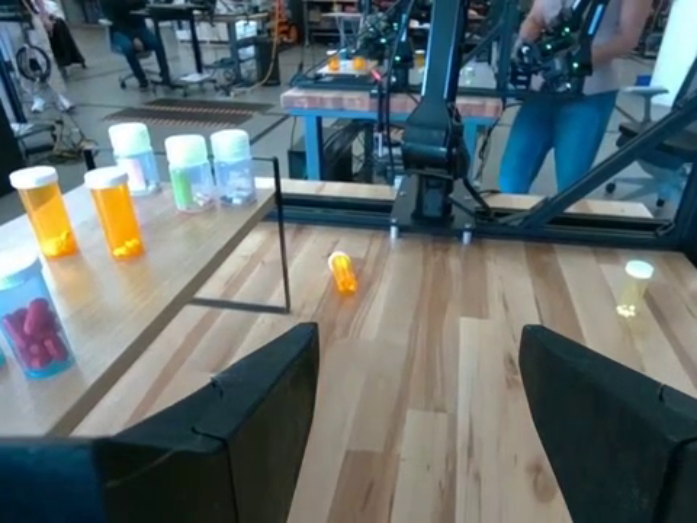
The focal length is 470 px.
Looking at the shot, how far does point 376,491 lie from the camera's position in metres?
0.35

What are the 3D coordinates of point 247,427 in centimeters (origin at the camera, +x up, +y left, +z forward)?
(-2.2, 1.3, 6.3)

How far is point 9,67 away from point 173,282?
14.544ft

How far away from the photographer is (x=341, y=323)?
0.53 meters

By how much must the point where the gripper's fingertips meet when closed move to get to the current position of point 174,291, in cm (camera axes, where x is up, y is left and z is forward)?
(0.0, 13.4, 21.4)

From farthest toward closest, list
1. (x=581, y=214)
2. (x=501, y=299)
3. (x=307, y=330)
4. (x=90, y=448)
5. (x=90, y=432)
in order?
(x=581, y=214), (x=501, y=299), (x=90, y=432), (x=307, y=330), (x=90, y=448)

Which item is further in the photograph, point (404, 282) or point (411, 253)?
point (411, 253)

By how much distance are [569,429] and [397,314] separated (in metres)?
0.46

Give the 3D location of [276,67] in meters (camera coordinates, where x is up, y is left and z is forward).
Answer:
(2.196, 0.800, 5.413)

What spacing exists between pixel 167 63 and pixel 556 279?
219.81 inches

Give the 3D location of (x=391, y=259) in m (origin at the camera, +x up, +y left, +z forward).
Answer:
(0.003, -0.060, 0.647)

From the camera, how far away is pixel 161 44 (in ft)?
16.66

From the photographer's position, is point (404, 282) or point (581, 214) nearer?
point (404, 282)

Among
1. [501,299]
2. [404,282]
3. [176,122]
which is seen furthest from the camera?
[176,122]

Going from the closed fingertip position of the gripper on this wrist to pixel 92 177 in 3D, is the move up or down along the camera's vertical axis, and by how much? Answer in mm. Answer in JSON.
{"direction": "up", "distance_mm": 77}

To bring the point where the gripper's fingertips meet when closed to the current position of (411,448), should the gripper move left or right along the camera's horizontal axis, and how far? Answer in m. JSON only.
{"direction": "right", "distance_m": 0.033}

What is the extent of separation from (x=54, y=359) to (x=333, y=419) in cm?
22.4

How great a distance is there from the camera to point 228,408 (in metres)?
0.07

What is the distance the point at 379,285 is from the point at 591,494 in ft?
1.70

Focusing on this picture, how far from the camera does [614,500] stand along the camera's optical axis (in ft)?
0.23

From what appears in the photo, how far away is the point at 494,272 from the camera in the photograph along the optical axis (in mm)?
609

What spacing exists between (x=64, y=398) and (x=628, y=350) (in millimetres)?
488

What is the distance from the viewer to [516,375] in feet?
1.45

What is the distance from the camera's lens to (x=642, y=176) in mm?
2816

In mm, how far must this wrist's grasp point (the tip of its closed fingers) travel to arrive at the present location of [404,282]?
489

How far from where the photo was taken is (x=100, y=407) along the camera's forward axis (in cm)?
43.3

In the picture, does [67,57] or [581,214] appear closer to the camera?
[581,214]
